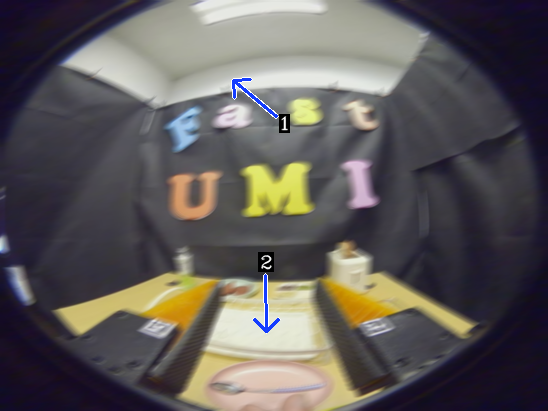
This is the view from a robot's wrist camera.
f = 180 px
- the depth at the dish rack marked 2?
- Around 35 cm
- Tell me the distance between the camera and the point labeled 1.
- Around 116 cm
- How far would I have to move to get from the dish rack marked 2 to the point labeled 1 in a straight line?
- Around 180 cm
